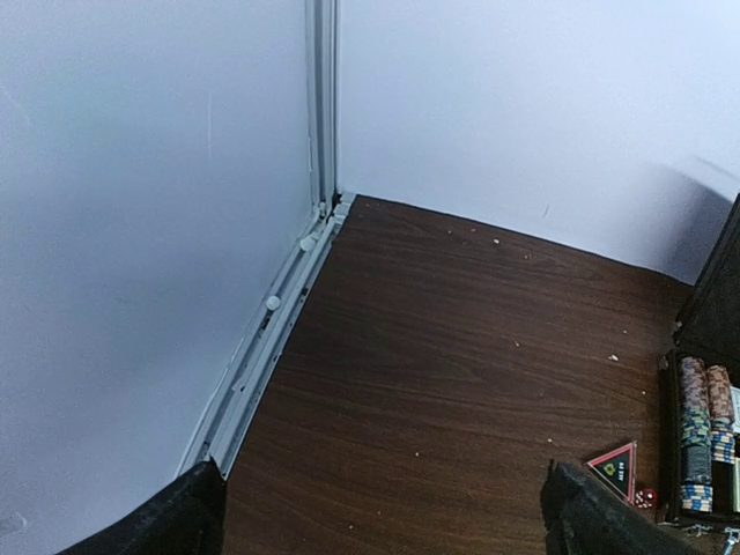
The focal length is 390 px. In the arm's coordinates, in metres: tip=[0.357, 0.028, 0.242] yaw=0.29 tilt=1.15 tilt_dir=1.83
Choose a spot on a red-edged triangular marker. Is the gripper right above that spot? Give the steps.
Red-edged triangular marker: pixel (613, 467)
Going straight down, the gripper lands at: (361, 544)
Offset right in the picture ≈ 0.244 m
Offset up in the picture ≈ 0.052 m
Picture right, in the arm's axes = (cos(yaw), sin(yaw)) = (cos(0.29), sin(0.29)) = (0.958, 0.286)
Picture up, in the arm's axes = (-sin(yaw), cos(yaw)) = (-0.286, 0.958)
Move = offset right × picture right + offset up × picture up = 0.244 × (0.958, 0.286) + 0.052 × (-0.286, 0.958) = (0.219, 0.120) m
Goal = tip + move = (0.357, 0.028) + (0.219, 0.120) = (0.576, 0.148) m
Length of the move = √(0.219² + 0.120²) = 0.250 m
Lined up (within 0.02 m)? 0.250 ≥ 0.02, so no
